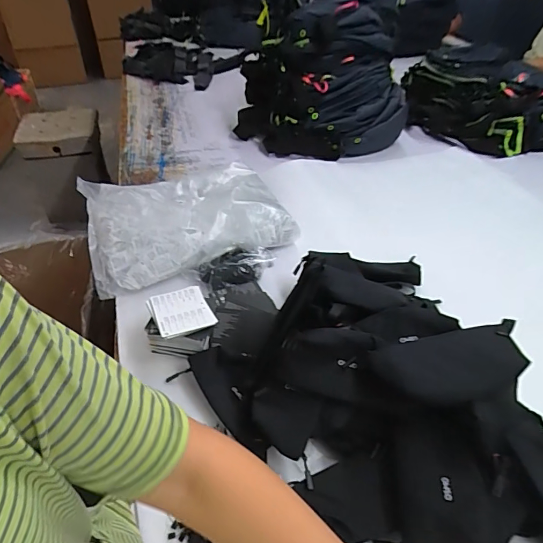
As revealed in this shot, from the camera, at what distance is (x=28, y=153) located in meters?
2.156

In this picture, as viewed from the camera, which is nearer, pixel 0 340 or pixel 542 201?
pixel 0 340

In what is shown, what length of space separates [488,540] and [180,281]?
0.648 meters

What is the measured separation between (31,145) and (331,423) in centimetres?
224.3

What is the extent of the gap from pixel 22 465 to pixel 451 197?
4.263 feet

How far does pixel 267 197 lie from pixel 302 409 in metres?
0.576

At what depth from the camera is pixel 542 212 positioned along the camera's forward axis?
1.220m

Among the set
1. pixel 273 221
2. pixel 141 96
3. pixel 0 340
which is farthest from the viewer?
pixel 141 96

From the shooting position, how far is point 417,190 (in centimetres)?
129.1

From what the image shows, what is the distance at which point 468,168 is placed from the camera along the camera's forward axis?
138.8 cm

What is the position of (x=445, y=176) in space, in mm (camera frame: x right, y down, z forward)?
(533, -290, 1344)

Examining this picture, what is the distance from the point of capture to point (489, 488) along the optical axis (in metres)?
0.485

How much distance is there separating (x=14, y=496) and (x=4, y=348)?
0.262ft

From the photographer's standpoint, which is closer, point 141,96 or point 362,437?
point 362,437

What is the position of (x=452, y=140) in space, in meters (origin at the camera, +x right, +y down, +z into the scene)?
(0.632, -0.457, 1.547)

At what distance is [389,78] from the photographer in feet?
4.862

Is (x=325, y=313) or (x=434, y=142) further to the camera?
(x=434, y=142)

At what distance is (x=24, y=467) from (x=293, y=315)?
1.578ft

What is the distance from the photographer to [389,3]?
1.846 meters

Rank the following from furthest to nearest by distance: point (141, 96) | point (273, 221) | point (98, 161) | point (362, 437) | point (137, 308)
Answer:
point (98, 161), point (141, 96), point (273, 221), point (137, 308), point (362, 437)

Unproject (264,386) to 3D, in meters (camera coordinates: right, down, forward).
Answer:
(-0.011, 0.167, 0.588)

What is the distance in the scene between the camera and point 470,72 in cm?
186.4

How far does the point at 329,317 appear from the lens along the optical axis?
2.105ft
